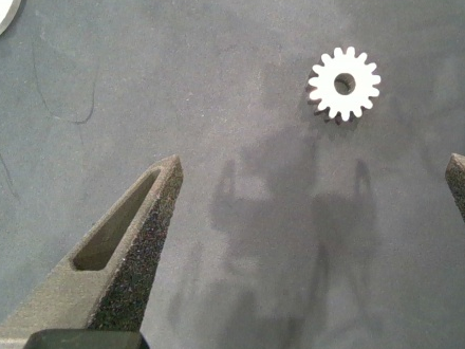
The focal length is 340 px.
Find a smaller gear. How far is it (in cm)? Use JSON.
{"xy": [345, 81], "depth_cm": 26.0}
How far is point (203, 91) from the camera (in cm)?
26.8
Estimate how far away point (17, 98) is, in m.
0.268
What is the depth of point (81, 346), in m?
0.060
